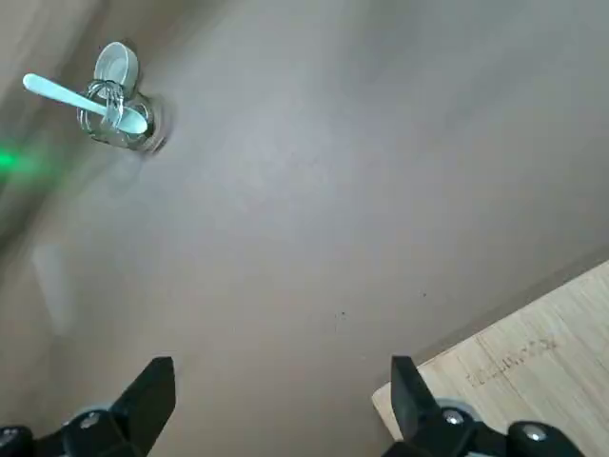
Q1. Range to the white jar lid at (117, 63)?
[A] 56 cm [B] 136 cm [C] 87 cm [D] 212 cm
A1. [A] 56 cm

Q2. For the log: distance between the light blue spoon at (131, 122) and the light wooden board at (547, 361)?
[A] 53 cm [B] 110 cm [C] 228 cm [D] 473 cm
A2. [A] 53 cm

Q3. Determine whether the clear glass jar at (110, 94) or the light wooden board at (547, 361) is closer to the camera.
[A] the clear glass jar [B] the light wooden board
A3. [B] the light wooden board

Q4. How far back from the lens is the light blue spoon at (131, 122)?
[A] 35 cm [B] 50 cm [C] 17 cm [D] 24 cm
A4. [B] 50 cm

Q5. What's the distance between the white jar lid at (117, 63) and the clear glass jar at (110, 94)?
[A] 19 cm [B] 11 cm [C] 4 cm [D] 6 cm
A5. [B] 11 cm

